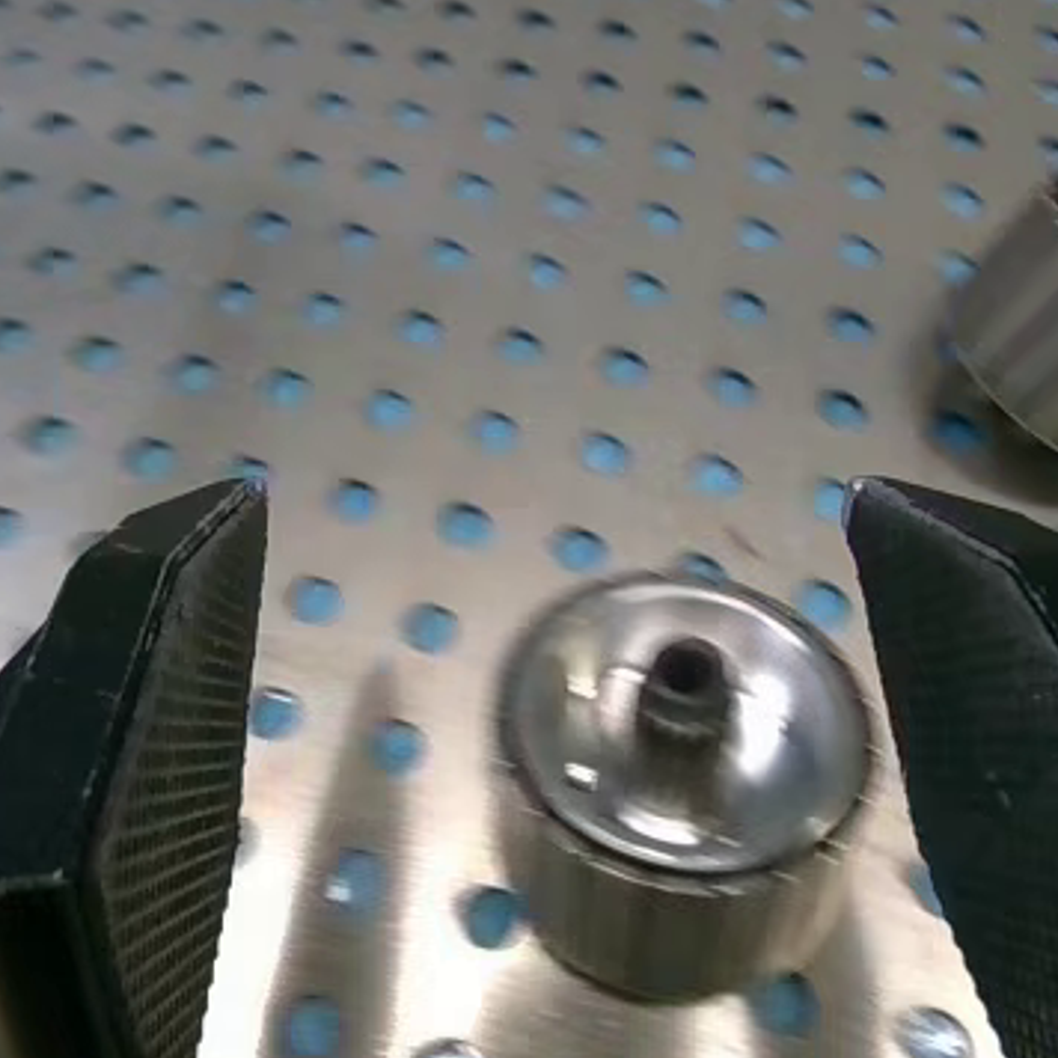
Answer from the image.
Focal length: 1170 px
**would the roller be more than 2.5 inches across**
nope

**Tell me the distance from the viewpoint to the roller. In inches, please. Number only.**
4.8

